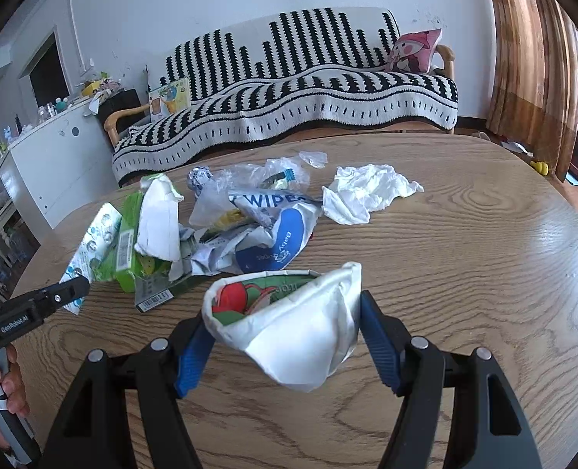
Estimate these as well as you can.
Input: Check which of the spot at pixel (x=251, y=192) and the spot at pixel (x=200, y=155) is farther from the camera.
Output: spot at pixel (x=200, y=155)
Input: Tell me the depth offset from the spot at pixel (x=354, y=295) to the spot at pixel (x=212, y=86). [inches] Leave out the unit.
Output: 41.0
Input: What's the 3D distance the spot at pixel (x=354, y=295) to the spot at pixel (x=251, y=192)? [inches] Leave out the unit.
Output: 4.4
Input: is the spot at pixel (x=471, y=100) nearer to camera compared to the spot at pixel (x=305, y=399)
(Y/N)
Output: N
